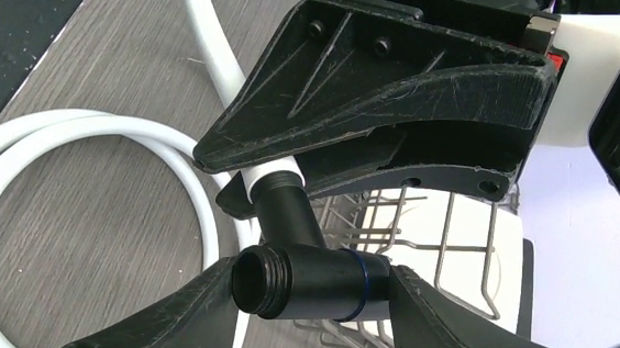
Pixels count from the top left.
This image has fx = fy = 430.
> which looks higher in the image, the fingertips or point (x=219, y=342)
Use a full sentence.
In the image, the fingertips appear higher than point (x=219, y=342).
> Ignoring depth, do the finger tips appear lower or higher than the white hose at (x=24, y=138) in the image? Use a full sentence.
In the image, the finger tips appear lower than the white hose at (x=24, y=138).
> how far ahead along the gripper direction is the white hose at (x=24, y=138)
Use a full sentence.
The remaining forward travel before the fingers are even with the white hose at (x=24, y=138) is 13.2 centimetres.
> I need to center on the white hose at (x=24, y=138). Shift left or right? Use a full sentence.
Compared with the jaws, the white hose at (x=24, y=138) is off to the left.
